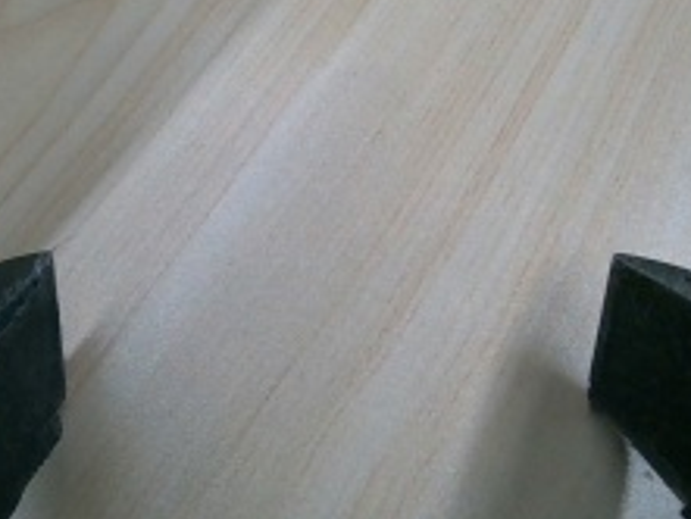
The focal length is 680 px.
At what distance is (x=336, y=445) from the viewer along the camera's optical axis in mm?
100

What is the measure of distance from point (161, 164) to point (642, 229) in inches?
3.34

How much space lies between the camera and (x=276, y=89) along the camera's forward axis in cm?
13.0

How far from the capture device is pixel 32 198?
0.11 m

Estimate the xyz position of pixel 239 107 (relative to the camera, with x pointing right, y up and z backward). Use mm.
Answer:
(-20, 29, -127)

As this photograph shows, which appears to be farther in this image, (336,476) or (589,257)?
(589,257)

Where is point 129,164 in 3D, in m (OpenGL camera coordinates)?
(-0.039, 0.017, -0.118)

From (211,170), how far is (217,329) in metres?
0.03

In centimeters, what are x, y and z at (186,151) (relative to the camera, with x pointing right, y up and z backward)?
(-2.9, 2.0, -12.1)

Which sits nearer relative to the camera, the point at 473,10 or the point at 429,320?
the point at 429,320

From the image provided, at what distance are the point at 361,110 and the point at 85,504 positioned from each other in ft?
0.27

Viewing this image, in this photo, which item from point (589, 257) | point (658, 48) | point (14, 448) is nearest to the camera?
point (14, 448)

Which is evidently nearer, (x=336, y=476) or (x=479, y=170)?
(x=336, y=476)

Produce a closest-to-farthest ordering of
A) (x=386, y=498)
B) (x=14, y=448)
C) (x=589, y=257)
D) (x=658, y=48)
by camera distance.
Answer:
(x=14, y=448), (x=386, y=498), (x=589, y=257), (x=658, y=48)

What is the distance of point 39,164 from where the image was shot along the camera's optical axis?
116mm

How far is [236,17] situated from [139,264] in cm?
5.9

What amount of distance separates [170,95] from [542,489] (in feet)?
0.30

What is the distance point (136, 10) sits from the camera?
136 millimetres

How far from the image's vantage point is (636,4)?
15.0 cm

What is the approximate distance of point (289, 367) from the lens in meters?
0.10

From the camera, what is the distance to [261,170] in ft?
0.40

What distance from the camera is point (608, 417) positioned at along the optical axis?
0.347 ft

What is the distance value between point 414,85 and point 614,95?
0.127 ft
